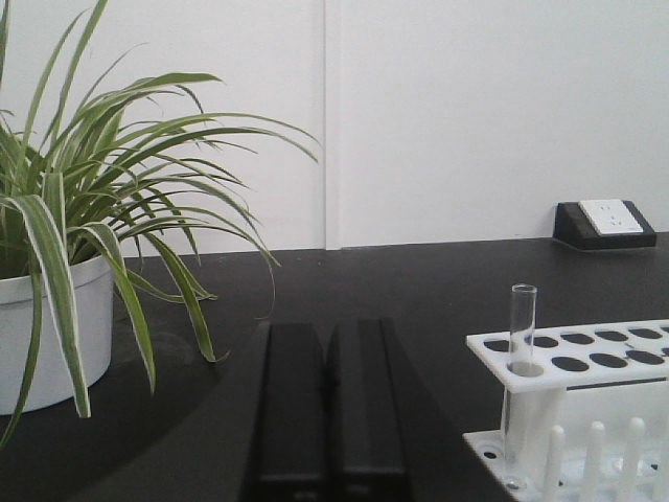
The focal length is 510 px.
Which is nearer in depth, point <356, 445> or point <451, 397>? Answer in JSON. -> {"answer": "point <356, 445>"}
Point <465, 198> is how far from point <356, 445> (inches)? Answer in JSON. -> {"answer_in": 36.2}
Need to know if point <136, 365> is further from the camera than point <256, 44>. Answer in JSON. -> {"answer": false}
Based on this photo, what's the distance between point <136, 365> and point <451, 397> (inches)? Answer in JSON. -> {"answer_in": 12.3}
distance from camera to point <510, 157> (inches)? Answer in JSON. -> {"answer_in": 37.3}
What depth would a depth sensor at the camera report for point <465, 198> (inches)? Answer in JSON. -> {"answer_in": 37.6}
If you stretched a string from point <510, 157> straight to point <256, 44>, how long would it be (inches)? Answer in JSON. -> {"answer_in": 19.4}
